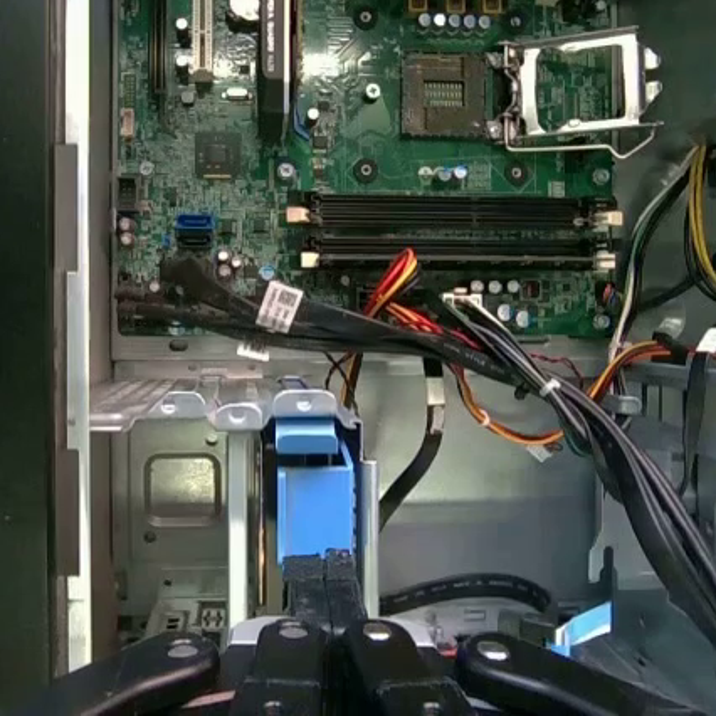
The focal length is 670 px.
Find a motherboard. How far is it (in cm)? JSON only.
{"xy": [328, 78], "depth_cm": 32.2}
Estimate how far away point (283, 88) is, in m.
0.253
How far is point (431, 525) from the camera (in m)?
0.343
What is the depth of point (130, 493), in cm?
32.9
